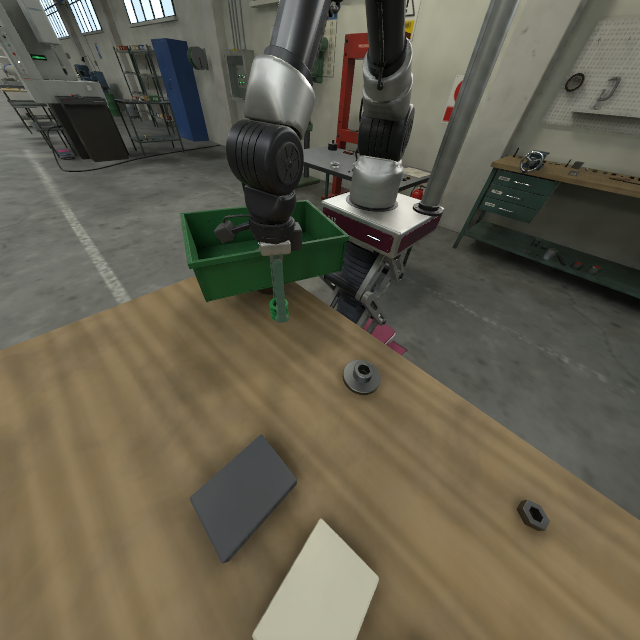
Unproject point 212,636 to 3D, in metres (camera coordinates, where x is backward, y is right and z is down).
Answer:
(-0.255, -0.120, 0.352)

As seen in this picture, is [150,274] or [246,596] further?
[150,274]

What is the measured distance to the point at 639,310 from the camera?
212.3 centimetres

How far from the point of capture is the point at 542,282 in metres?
2.359

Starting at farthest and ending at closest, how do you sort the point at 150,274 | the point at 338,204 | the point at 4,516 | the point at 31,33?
the point at 31,33, the point at 150,274, the point at 338,204, the point at 4,516

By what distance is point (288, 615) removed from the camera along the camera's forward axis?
0.249 metres

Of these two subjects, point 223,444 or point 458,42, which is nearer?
point 223,444

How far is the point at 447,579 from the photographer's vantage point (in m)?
0.295

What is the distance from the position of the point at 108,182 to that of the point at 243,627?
538.2cm

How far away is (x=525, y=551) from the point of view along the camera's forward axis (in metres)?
0.318

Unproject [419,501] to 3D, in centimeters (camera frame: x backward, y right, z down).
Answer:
(-35.0, 15.2, 27.7)

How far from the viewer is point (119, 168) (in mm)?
4209

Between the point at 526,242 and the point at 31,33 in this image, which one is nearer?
the point at 526,242

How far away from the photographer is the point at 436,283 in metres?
2.236

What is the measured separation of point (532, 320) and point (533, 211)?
1.045 m

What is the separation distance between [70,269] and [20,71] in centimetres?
442.3

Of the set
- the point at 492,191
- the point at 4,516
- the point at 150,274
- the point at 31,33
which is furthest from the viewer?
the point at 31,33

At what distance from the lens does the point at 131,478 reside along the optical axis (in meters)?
0.349

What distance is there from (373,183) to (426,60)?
344.6 cm

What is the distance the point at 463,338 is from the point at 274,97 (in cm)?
192.5

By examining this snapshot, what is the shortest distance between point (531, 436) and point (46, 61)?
7929 millimetres

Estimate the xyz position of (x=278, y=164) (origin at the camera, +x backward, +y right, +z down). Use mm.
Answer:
(-269, -49, -182)

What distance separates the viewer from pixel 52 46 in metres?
3.550
